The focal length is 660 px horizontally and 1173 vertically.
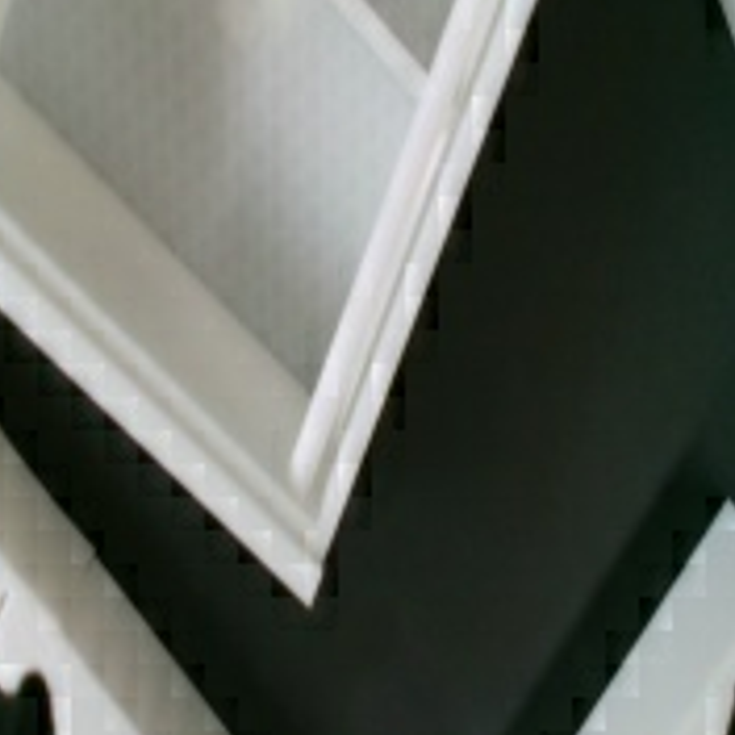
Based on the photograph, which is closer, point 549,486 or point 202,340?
point 202,340

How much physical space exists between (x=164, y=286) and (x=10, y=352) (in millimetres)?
61

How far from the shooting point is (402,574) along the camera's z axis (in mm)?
225

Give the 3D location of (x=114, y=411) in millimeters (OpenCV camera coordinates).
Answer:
(-58, 6, 151)

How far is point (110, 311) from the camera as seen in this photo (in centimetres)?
15.5

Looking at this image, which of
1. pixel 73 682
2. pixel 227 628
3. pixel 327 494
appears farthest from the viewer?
pixel 227 628

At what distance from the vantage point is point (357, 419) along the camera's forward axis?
0.516 ft

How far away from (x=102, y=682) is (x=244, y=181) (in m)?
0.095

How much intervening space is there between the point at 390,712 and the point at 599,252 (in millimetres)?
112

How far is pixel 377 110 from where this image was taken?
0.657 feet

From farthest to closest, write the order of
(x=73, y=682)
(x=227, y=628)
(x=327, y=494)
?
(x=227, y=628) > (x=73, y=682) > (x=327, y=494)

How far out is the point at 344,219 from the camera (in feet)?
0.672

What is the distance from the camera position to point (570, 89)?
0.203m

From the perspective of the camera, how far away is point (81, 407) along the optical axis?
0.210m

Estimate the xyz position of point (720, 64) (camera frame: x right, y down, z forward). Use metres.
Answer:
(0.106, -0.051, 0.204)

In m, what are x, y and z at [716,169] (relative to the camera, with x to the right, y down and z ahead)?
(0.108, -0.034, 0.209)

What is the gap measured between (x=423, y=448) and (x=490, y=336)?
0.030 metres

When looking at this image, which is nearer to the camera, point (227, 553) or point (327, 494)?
point (327, 494)

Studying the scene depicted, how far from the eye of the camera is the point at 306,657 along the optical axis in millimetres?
228

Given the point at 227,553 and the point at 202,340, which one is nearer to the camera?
the point at 202,340

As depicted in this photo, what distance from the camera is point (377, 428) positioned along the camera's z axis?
0.216m

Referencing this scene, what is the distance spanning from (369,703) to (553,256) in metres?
0.106

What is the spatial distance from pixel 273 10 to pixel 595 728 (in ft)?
0.566
